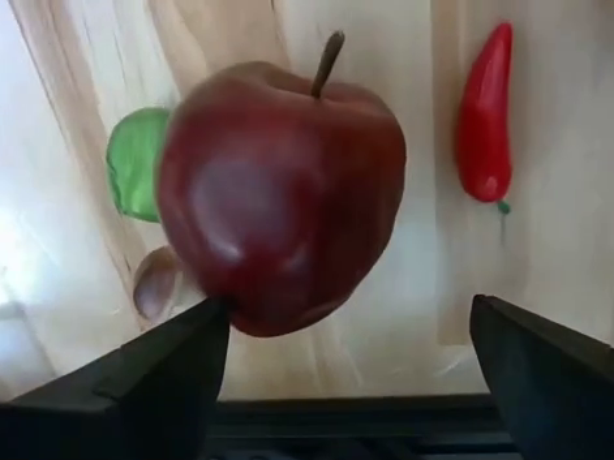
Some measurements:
[request] Nudge the red chili @ (485, 117) a little leftward in the picture: are the dark red apple and the red chili @ (485, 117) then further apart or closer together?
[reply] closer together
[request] With pixel x growing to the right, is the x of the dark red apple minus the x of the red chili @ (485, 117) negative or positive?
[reply] negative
